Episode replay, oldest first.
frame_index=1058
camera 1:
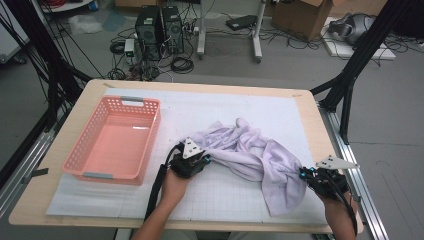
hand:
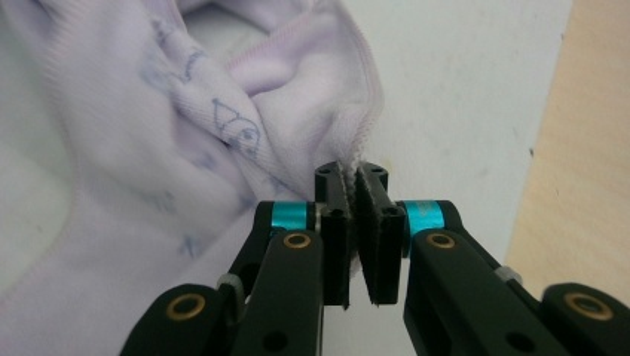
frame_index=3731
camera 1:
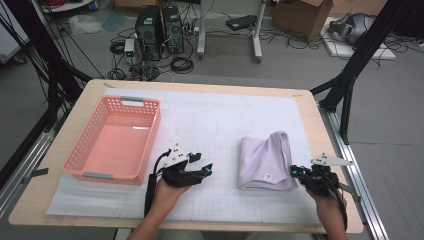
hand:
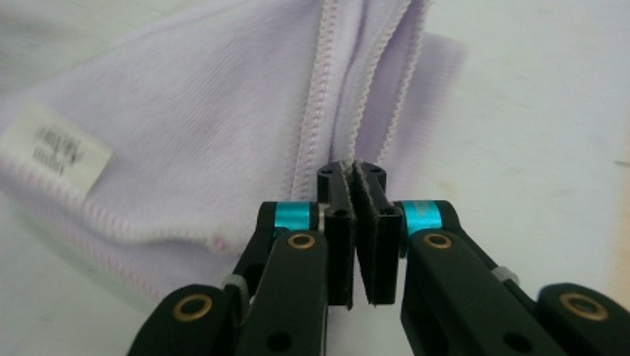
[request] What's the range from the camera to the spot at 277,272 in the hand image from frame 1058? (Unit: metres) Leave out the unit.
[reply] 0.062
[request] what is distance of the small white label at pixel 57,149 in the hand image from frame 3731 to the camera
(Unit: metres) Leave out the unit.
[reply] 0.170
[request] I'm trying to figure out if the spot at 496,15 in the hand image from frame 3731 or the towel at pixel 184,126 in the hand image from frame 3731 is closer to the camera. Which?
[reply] towel at pixel 184,126 in the hand image from frame 3731
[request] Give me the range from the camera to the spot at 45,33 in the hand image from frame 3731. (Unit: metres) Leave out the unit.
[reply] 0.253
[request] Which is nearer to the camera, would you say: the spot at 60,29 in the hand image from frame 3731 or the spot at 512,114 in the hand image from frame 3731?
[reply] spot at 512,114 in the hand image from frame 3731
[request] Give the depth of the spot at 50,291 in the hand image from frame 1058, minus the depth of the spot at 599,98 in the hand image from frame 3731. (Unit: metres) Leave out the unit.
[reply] -0.064
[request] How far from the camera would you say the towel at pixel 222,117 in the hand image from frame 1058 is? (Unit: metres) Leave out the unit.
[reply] 0.161
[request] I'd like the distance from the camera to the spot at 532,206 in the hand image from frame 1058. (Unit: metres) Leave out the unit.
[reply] 0.196
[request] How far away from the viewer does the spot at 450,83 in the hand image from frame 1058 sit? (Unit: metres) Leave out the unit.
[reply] 0.215
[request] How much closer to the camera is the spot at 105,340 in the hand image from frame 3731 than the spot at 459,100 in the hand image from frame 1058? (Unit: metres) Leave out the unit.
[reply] 0.081
